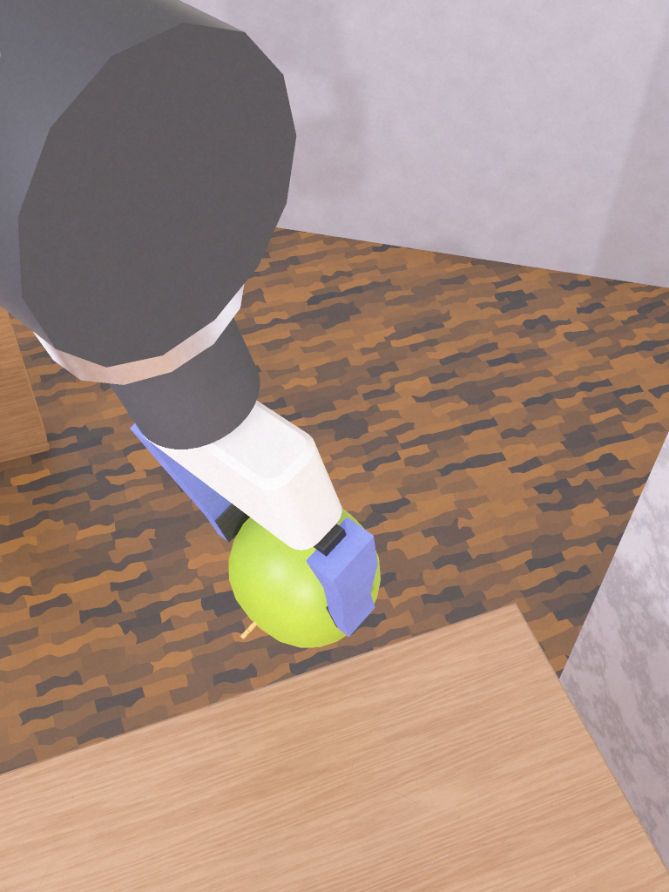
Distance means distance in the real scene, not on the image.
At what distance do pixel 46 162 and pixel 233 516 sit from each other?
302mm

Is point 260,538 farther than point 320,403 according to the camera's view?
No

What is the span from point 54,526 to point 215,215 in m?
1.578

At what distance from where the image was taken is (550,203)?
213.3 cm

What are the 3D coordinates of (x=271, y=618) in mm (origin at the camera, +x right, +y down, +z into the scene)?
(-31, 85, 469)

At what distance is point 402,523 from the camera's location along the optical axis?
5.840 ft

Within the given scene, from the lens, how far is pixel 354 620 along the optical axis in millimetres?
453

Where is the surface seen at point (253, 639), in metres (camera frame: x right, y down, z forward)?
(-0.136, 0.327, 1.616)

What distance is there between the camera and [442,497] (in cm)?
182.1

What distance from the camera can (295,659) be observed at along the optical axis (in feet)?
5.230

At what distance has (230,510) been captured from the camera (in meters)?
0.494

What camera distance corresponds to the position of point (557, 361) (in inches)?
81.34

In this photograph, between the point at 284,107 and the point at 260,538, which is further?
the point at 260,538

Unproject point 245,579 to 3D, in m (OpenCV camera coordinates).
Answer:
(-0.044, 0.066, 0.471)

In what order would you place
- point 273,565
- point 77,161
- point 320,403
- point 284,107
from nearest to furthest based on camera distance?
1. point 77,161
2. point 284,107
3. point 273,565
4. point 320,403

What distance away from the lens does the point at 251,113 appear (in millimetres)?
256

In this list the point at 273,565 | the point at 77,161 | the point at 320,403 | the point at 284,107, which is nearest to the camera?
the point at 77,161

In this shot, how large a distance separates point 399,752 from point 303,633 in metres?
0.123

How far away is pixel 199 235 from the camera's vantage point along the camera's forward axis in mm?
267

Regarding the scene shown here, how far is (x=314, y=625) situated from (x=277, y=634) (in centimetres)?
2.3

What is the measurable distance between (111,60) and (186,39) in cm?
2.2

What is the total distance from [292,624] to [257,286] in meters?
1.803
